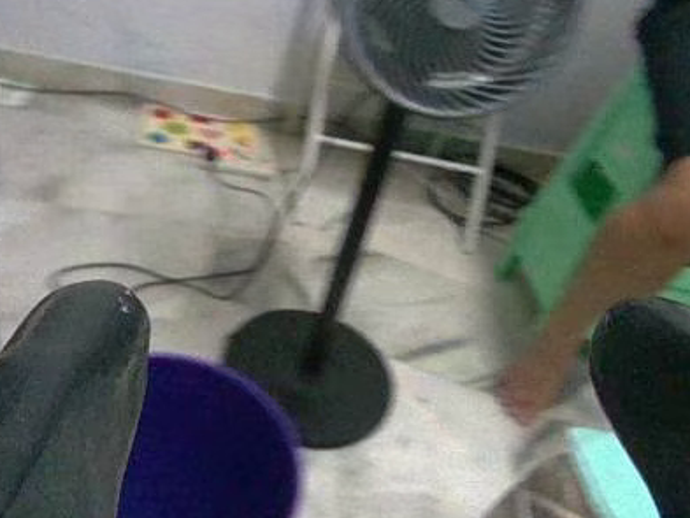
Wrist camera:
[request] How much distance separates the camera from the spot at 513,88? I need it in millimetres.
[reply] About 760 millimetres.
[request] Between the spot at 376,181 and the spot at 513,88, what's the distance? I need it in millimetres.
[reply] About 253 millimetres, straight-line.
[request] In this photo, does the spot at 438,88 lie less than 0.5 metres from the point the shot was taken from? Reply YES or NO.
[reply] NO
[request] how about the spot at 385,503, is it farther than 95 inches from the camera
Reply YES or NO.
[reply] NO
